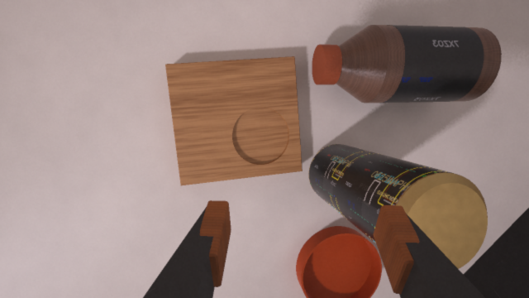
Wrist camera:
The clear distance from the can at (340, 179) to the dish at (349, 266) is 2.6 cm.
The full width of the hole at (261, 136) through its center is 4.7 cm.
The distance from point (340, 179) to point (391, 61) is 8.9 cm.
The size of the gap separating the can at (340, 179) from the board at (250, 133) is 1.0 cm.
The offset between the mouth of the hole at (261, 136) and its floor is 0.4 cm.
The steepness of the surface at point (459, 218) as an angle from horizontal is 0 degrees.
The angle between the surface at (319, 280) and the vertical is 90 degrees.
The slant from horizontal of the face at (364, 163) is 90 degrees.
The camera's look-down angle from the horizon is 78 degrees.
